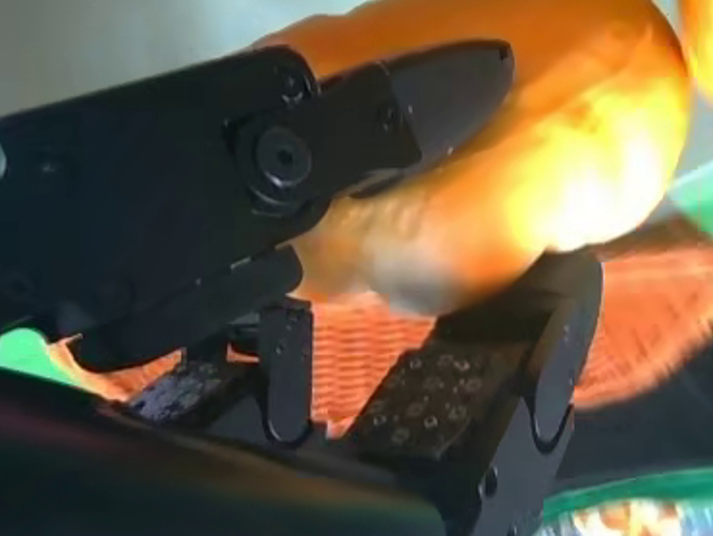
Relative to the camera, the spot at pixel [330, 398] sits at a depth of 43.4 cm.
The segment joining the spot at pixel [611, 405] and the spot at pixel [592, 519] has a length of 17.1 cm.
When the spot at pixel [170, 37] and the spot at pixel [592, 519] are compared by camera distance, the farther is the spot at pixel [592, 519].
